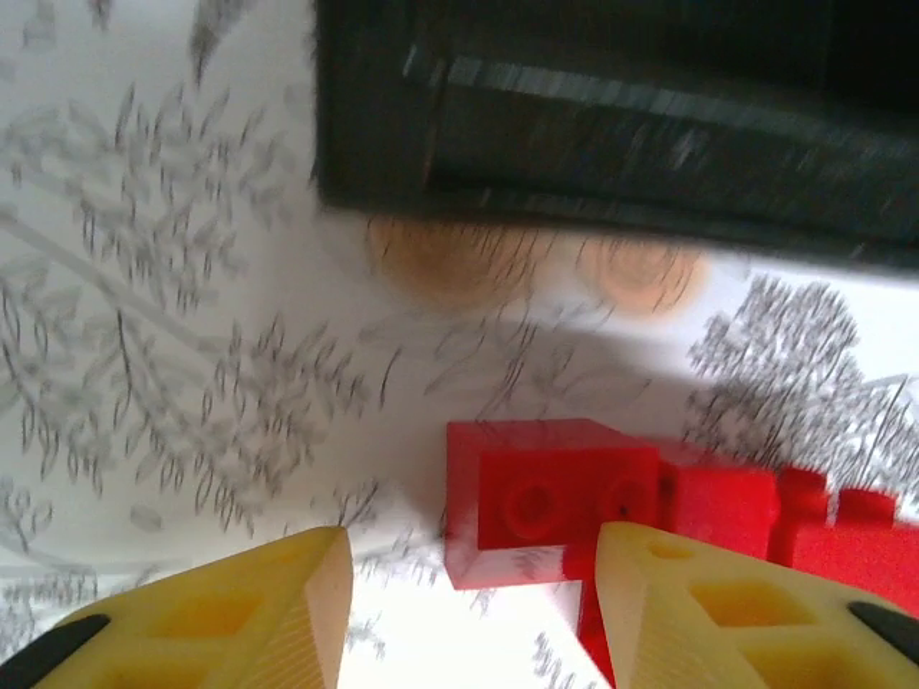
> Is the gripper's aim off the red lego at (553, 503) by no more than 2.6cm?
Yes
